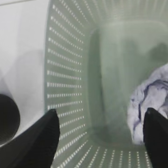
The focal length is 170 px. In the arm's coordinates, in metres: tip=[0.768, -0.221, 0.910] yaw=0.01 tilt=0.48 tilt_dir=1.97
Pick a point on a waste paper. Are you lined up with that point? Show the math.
Waste paper: at (160, 94)
Going straight down, the gripper lands at: (114, 97)
Gap right in the image: about 0.057 m
Gap up in the image: about 0.005 m
Image right, in the arm's axes = (cos(yaw), sin(yaw)) = (cos(0.01), sin(0.01)) = (1.000, 0.010)
Image up, in the arm's axes = (-sin(yaw), cos(yaw)) = (-0.010, 1.000)
Move = gap right * image right + gap up * image up = 0.057 * (1.000, 0.010) + 0.005 * (-0.010, 1.000) = (0.057, 0.006) m
Goal = tip + move = (0.768, -0.221) + (0.057, 0.006) = (0.825, -0.215) m
Distance to move = sqrt(0.057^2 + 0.006^2) = 0.057 m
Lined up (within 0.02 m)? 0.057 >= 0.02, so no
